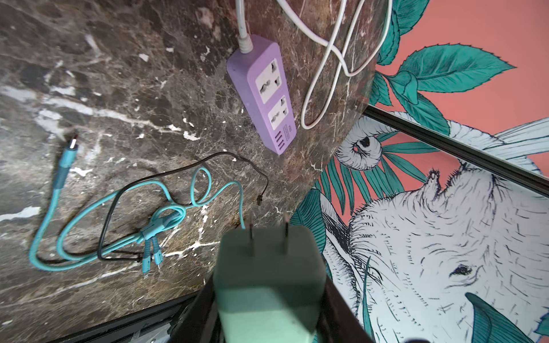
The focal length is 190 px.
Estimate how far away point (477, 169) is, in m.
0.632
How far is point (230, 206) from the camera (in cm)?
34.0
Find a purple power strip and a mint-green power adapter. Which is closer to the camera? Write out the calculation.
Purple power strip: at (246, 66), depth: about 18.3 cm
Mint-green power adapter: at (269, 272), depth: about 6.8 cm
Compare the depths: 6.8 < 18.3
Answer: mint-green power adapter
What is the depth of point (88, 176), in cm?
15.2
